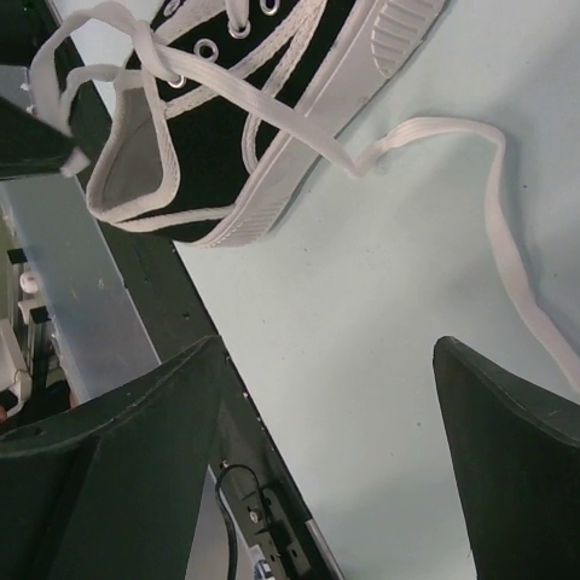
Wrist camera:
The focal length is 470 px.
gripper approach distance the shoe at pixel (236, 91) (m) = 0.085
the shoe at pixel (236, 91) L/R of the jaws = left
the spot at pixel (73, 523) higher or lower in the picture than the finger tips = lower
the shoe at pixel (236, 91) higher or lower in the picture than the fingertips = higher
